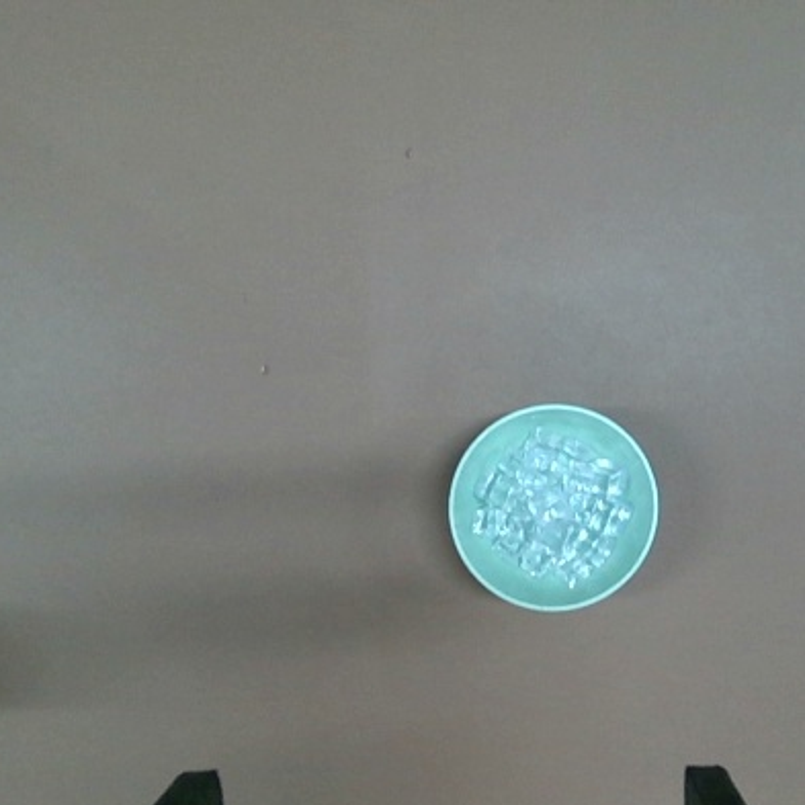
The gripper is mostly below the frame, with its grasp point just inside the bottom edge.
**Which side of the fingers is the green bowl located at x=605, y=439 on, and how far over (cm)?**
right 8.1cm

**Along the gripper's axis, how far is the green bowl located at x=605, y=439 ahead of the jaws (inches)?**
15.0in

